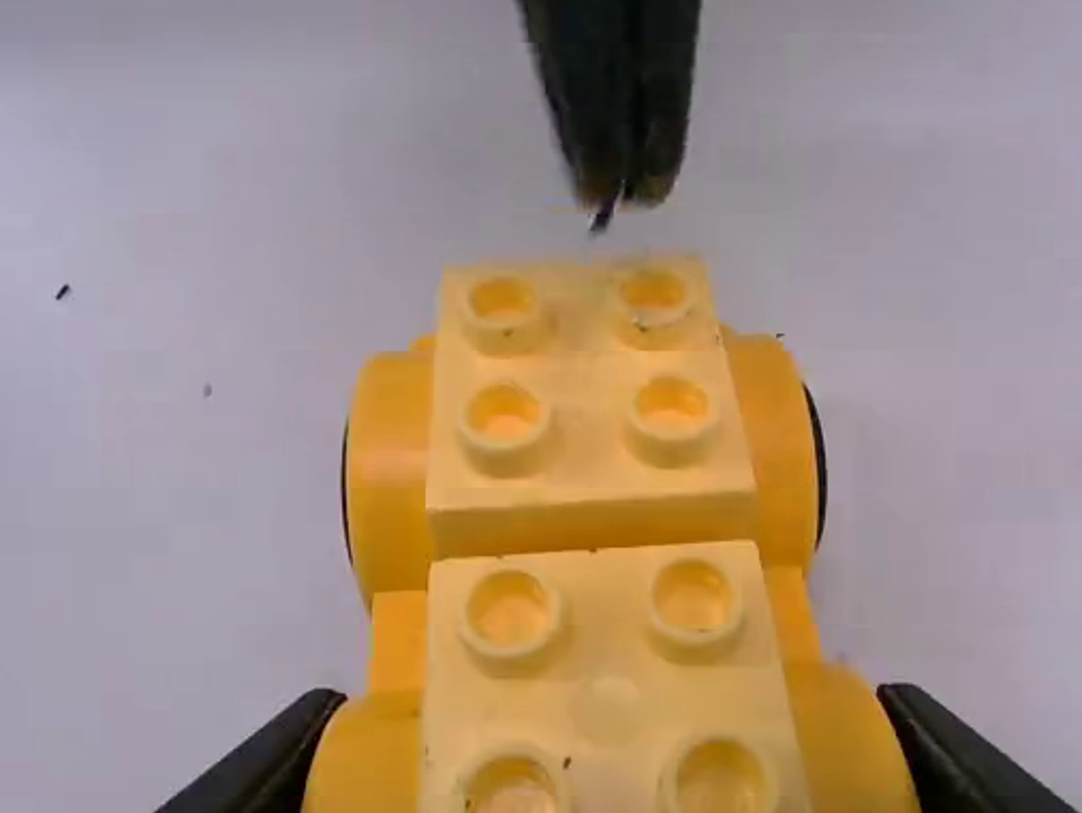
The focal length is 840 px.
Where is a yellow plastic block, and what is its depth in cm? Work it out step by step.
Location: (616, 788)
Edges: (424, 737), (794, 737)
Apparent size = 794 − 424 = 370 px
Actual size ≈ 3.2 cm
Distance from the camera = focal length × actual size ÷ apparent size = 840 × 3.2 ÷ 370 = 7.3 cm
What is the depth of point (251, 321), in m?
0.15
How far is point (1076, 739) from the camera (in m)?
0.11
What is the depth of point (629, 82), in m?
0.07
